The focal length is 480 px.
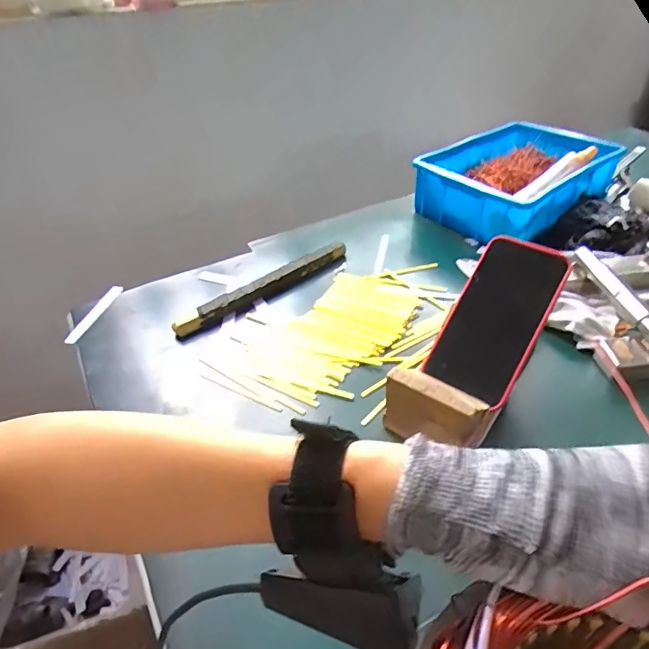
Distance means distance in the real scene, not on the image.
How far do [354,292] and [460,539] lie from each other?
0.44m

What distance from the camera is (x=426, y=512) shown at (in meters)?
0.17

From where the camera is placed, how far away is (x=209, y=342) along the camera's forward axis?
22.02 inches

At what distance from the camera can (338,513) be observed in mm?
190

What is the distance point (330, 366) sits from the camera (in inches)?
20.17

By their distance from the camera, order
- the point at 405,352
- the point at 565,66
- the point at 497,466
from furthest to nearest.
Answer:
the point at 565,66
the point at 405,352
the point at 497,466

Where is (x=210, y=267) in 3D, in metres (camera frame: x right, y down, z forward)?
(-0.159, -0.079, 0.672)

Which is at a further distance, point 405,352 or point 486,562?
point 405,352

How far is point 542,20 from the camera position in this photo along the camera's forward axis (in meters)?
1.49

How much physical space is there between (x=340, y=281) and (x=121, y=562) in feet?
2.11

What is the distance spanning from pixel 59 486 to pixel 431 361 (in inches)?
13.13

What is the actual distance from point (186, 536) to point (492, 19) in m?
1.67

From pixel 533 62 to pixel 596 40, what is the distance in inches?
8.53

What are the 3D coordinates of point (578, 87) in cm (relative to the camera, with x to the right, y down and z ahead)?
(93.1, -86.7, 176.7)

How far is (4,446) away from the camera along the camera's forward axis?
22.5 cm

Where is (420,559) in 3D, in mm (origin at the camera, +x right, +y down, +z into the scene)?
(45, 110, 226)

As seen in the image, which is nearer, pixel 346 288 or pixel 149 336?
pixel 149 336

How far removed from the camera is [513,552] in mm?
163

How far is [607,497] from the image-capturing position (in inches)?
6.39

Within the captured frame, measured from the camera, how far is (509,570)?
16.6 cm

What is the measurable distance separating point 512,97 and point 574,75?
0.22 m

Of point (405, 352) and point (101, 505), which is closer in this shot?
point (101, 505)

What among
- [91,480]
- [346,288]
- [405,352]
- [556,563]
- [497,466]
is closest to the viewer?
[556,563]
